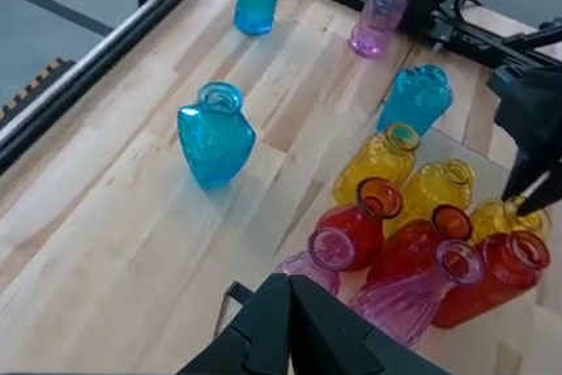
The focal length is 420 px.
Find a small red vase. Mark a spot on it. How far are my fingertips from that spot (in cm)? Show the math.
Where the fingertips would meet: at (292, 292), depth ≈ 11.0 cm
Small red vase: at (403, 260), depth ≈ 39.0 cm
Ahead = object depth - fingertip depth = 39.0 - 11.0 = 28.0 cm
Right of the fingertips ≈ 12.8 cm
Down from the fingertips ≈ 1.9 cm
Straight-line distance = sqrt(ahead^2 + right^2 + down^2) = sqrt(28.0^2 + 12.8^2 + 1.9^2) = 30.8 cm
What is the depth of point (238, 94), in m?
0.43
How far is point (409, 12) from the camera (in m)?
0.72
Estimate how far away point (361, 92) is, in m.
0.66
